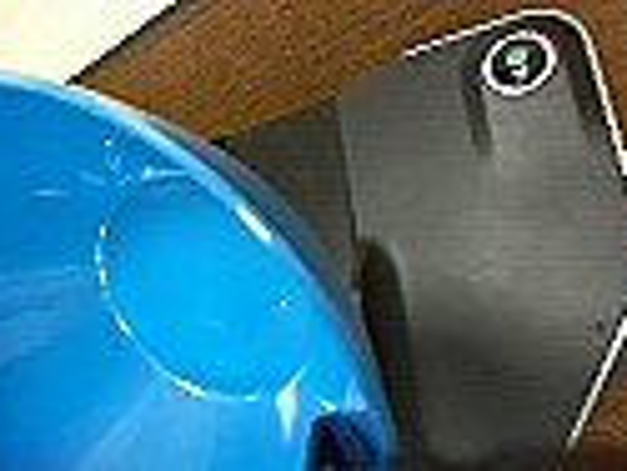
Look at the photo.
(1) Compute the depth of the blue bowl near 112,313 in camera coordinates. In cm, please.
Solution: ~18.9 cm
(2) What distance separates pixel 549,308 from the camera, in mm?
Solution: ~390 mm
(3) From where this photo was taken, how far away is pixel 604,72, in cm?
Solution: ~43.9 cm
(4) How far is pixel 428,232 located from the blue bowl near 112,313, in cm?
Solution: ~31.8 cm
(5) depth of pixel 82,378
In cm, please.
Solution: ~17.8 cm
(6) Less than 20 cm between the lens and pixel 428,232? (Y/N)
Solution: N
